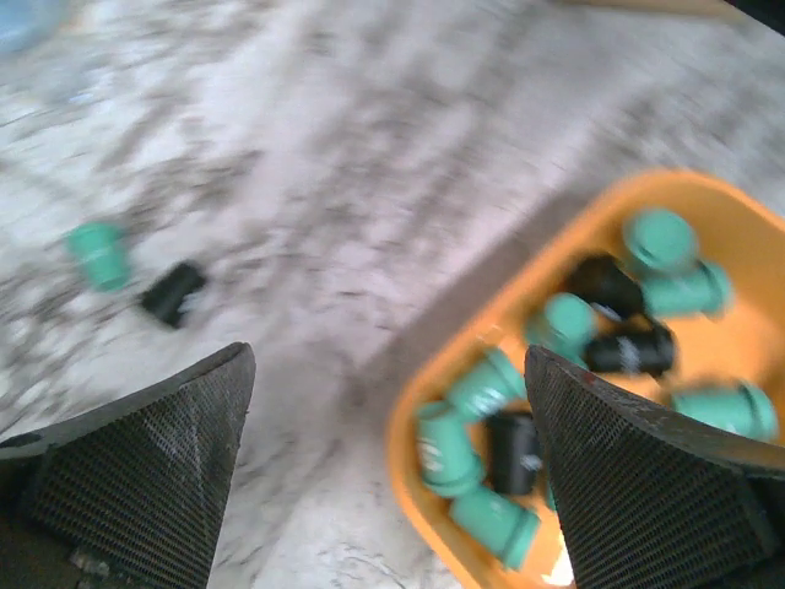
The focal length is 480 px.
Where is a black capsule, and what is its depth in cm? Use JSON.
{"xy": [172, 292], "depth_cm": 30.6}
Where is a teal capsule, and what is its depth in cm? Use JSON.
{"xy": [98, 253], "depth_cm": 32.2}
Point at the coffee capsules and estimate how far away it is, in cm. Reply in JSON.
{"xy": [491, 381], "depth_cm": 27.2}
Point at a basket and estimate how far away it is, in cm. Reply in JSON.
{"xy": [406, 432], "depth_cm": 24.9}
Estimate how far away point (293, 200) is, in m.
0.353
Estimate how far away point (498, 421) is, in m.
0.266
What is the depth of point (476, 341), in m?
0.266
